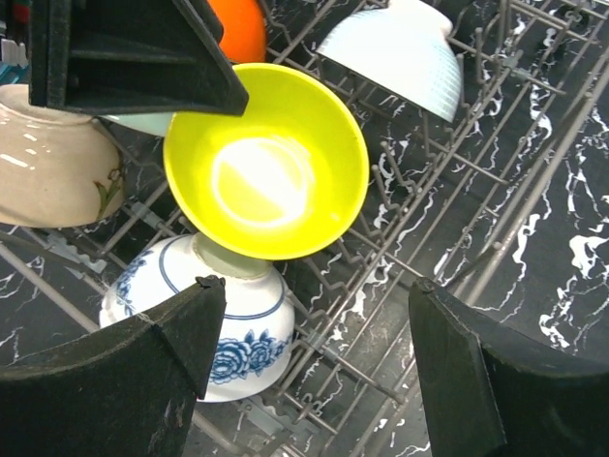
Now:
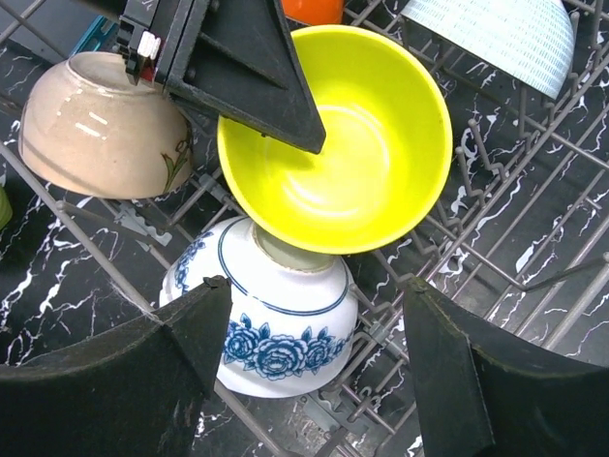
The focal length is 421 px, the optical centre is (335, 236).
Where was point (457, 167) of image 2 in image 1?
[376, 185]
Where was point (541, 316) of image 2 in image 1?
hidden
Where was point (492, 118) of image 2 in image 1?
[404, 143]
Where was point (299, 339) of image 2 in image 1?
[242, 341]
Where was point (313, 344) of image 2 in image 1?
[255, 345]
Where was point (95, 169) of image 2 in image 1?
[23, 199]
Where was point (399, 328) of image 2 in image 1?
[334, 337]
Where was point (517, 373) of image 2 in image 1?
on the gripper
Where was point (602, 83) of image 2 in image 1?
[492, 113]
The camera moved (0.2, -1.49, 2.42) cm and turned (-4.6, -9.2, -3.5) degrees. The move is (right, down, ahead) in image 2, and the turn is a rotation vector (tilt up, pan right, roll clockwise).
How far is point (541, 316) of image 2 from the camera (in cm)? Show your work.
Same point in image 1: hidden, so can't triangulate
Estimated depth ≈ 32.1 cm
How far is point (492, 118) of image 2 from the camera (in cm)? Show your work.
Same point in image 1: (404, 143)
Lens distortion: small
Corrected for the turn = (404, 143) rotated by (4.6, 9.2, 3.5) degrees = (485, 109)
Shift in y = 109 - 118 = -9 px, too small to triangulate
Estimated depth ≈ 36.5 cm
